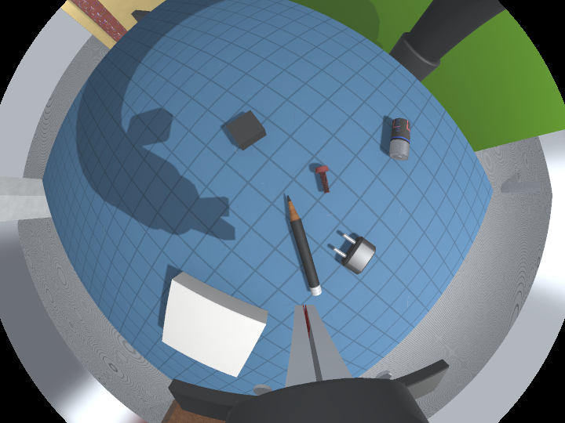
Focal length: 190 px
- Do we move right or left to line up with the bolt?
1: right 2: left
- 1
- What horizontal-and-vertical displacement aligns the gripper with the surface at (258, 128)?
1: left: 4.2 cm, down: 15.3 cm 2: right: 4.2 cm, up: 15.3 cm 3: left: 4.2 cm, up: 15.3 cm 4: right: 4.2 cm, down: 15.3 cm
- 3
- Before grasping the block near (246, 130), does the gripper need to go left?
1: Yes 2: No
- 1
- What advance is still needed to bring the fingertips level with the block near (246, 130)?
1: 15.4 cm 2: 4.6 cm 3: 8.4 cm
- 3
- Estimate the sideways and vertical offset of the box near (211, 324) from the gripper's line of sight.
1: right: 10.1 cm, up: 7.4 cm 2: left: 10.1 cm, down: 7.4 cm 3: right: 10.1 cm, down: 7.4 cm 4: left: 10.1 cm, up: 7.4 cm
- 2
- Which one is closer to the fingertips here, the surface at (200, 193) or the marker?
1: the marker 2: the surface at (200, 193)
- 1
- Q: in the gripper frame, how should the end effector translate to align with the charger?
1: right: 6.8 cm, up: 1.5 cm 2: left: 6.8 cm, up: 1.5 cm
- 1
- What's the image-vertical offset of the block near (246, 130) from the gripper's line in the wrist camera?
1: down: 15.1 cm 2: up: 15.1 cm
- 2
